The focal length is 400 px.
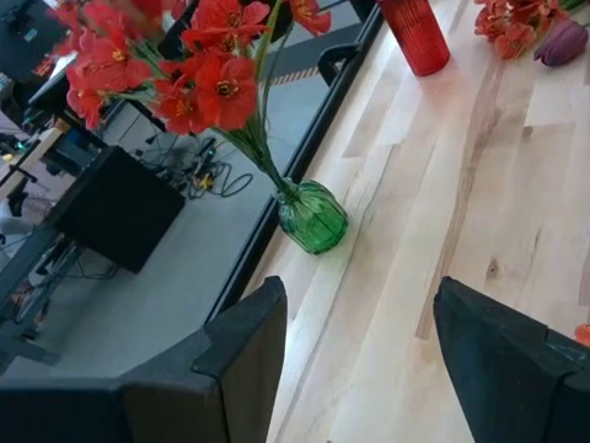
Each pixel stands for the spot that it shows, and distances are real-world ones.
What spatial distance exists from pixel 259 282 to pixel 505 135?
307 millimetres

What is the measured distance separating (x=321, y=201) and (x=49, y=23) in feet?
10.646

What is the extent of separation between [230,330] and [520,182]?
13.15 inches

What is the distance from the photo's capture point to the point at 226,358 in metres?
0.064

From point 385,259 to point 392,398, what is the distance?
0.421 feet

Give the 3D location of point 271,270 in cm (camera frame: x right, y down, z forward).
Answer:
(-2.7, 5.7, 47.5)

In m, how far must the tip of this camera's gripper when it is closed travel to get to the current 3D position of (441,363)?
0.218

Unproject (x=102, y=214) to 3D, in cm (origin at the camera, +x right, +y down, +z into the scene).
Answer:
(-115.0, -4.0, 247.9)

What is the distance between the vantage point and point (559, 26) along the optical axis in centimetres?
36.7

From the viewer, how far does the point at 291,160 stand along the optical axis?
55.9 cm

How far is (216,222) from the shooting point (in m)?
2.407

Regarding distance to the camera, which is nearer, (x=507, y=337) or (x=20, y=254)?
(x=507, y=337)

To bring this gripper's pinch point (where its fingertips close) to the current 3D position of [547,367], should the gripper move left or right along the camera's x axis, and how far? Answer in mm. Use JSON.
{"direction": "right", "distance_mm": 20}

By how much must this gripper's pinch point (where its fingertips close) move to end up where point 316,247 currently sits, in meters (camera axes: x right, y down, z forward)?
(0.005, 0.008, 0.318)

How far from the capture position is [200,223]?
2524 mm

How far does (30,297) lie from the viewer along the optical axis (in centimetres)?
280.3

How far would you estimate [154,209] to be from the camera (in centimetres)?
268.4

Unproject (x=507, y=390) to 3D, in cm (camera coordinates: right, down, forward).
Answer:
(3.8, 3.0, 6.8)

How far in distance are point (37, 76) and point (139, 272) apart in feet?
4.865

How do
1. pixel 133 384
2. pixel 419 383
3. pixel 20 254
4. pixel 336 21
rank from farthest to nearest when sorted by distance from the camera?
pixel 336 21, pixel 20 254, pixel 419 383, pixel 133 384

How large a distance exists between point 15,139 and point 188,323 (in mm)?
1805

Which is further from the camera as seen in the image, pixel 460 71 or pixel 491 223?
pixel 460 71

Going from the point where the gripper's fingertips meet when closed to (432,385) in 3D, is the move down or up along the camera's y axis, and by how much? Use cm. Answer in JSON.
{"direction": "down", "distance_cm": 10.0}

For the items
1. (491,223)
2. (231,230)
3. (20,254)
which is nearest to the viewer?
(491,223)

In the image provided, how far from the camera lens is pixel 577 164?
0.308 metres

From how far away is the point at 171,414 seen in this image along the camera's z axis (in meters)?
0.045

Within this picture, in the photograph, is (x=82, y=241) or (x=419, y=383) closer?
(x=419, y=383)
